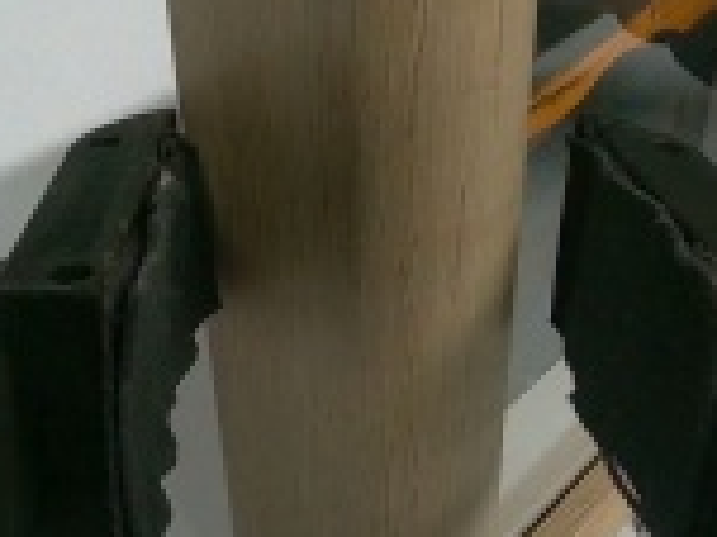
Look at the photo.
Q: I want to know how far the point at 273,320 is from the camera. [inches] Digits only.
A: 3.6
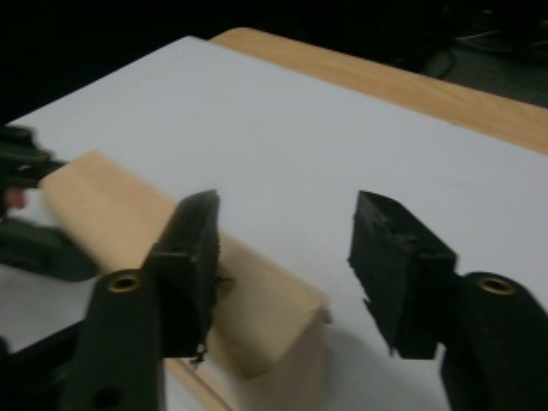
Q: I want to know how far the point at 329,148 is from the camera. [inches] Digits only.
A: 13.0
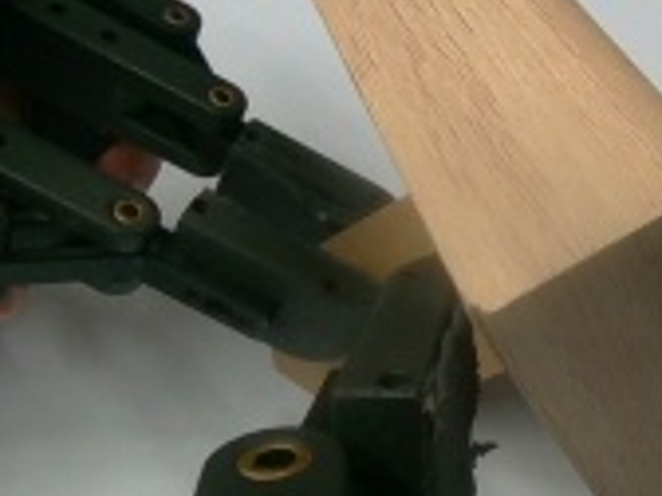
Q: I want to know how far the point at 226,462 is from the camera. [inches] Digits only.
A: 2.8
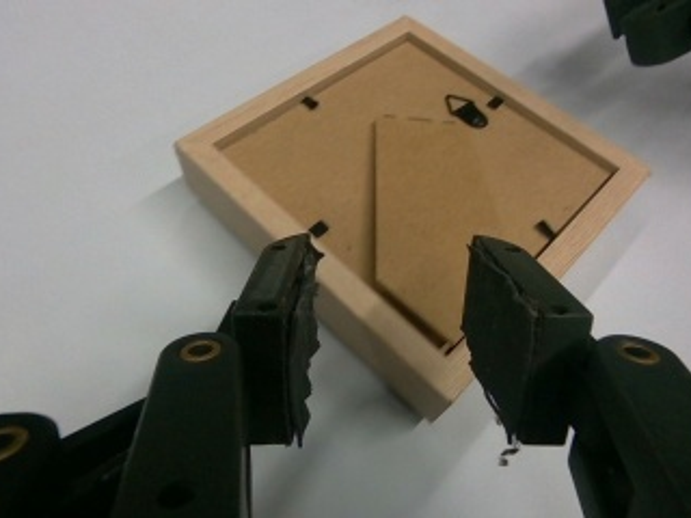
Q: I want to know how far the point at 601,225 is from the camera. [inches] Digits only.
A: 6.0
